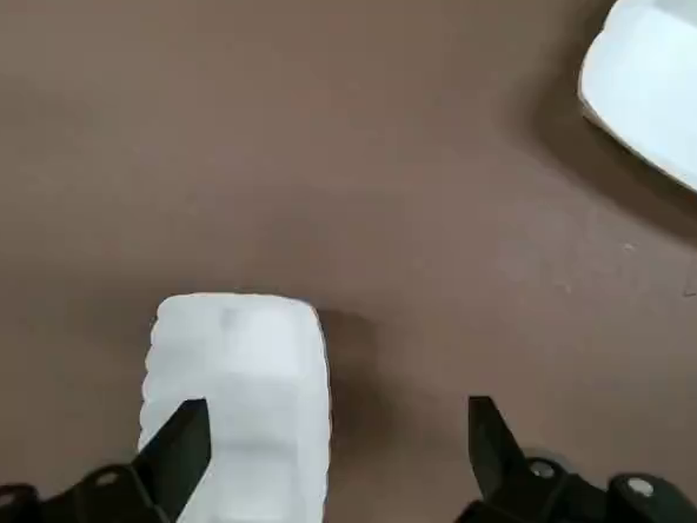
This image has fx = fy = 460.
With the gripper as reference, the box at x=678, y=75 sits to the right.
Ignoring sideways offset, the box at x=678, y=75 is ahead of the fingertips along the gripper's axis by 3.8 inches.
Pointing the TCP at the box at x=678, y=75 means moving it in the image up.
